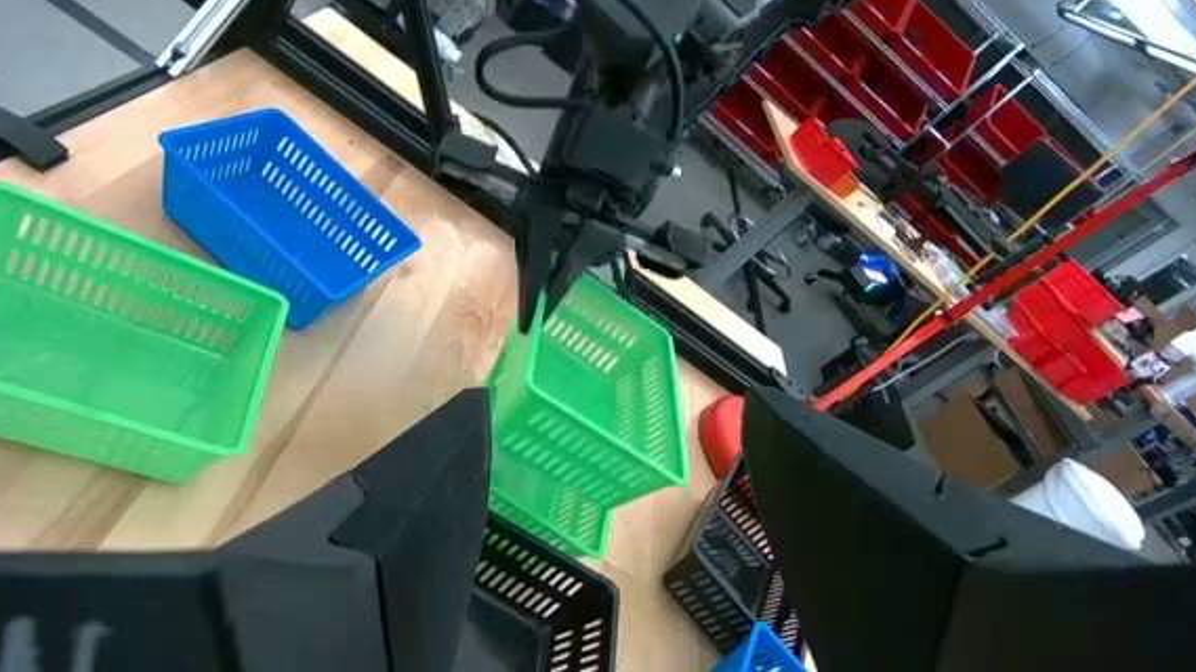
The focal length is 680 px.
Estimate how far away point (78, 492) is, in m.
0.31
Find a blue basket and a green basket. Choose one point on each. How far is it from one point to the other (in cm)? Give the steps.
Blue basket: pixel (265, 200), depth ≈ 50.6 cm
Green basket: pixel (74, 343), depth ≈ 35.3 cm
Difference in the image plane ≈ 10.3 cm
Depth difference = 50.6 - 35.3 = 15.3 cm
Straight-line distance = √(difference in the image plane² + depth difference²) = √(10.3² + 15.3²) = 18.4 cm
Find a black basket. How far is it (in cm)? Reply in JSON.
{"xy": [541, 622], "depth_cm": 41.4}
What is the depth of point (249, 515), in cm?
35.4
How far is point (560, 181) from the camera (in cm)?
41.2
